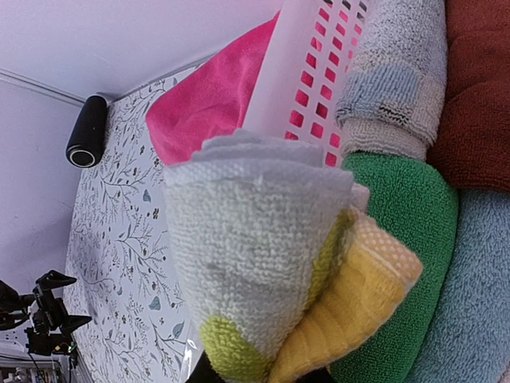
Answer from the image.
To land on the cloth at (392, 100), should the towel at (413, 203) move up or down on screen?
up

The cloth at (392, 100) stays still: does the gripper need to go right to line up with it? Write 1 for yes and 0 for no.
1

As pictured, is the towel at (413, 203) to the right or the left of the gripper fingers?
right

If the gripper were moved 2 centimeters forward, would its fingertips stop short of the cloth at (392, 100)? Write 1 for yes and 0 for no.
1

